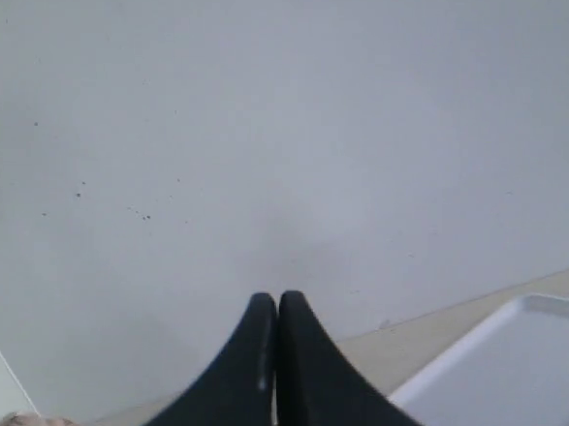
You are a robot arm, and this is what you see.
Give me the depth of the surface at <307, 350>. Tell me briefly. Depth: 3.5 inches.
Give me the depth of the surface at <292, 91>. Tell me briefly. Depth: 25.7 inches.
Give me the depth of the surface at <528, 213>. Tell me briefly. Depth: 24.3 inches.
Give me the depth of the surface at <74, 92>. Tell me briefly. Depth: 29.7 inches.
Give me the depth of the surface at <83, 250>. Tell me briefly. Depth: 34.3 inches.
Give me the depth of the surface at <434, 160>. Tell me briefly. Depth: 24.7 inches.
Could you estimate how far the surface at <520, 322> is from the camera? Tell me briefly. Approximately 22.5 inches.
